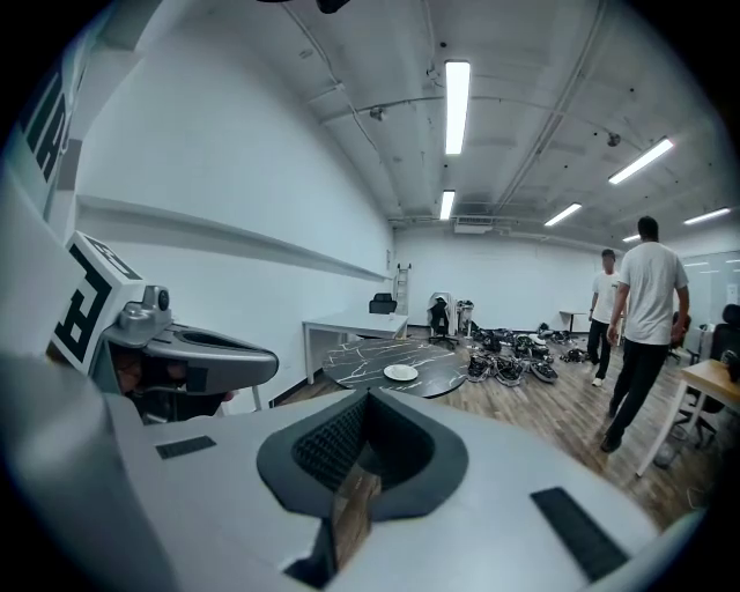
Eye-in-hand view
closer to camera: the spot at pixel <436, 320> or the plate at <401, 372>? The plate at <401, 372>.
Order the spot at pixel <281, 178> and the spot at pixel <411, 180> by distance to the camera: which is closest? The spot at pixel <281, 178>.
How much farther than the spot at pixel <383, 168> is the spot at pixel <459, 271> from the camera? About 2.2m.
is the camera less than 6m away from the spot at pixel <370, 272>
Answer yes or no. Yes.
Please tell me the depth of the spot at pixel <325, 273> as seen from the camera. About 2.1m.
How far is the spot at pixel <411, 180> to the plate at <401, 372>? About 3.6m.
How far is the spot at pixel <325, 273> located from the spot at pixel <459, 271>? About 3.9m.
